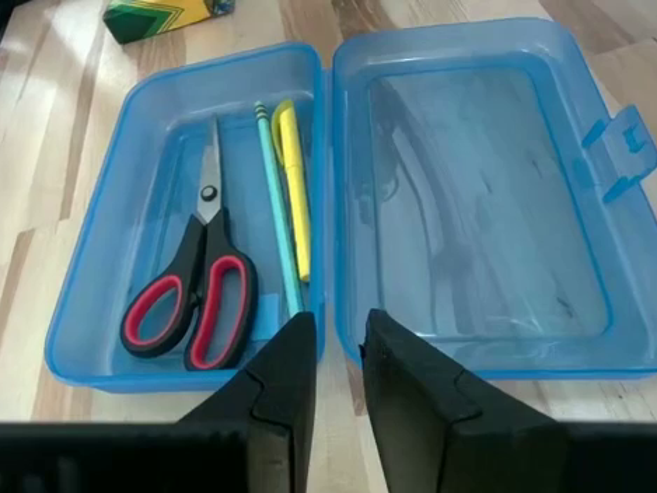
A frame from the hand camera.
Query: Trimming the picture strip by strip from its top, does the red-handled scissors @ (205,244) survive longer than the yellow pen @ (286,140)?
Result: yes
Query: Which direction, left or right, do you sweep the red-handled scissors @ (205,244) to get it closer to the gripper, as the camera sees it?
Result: right
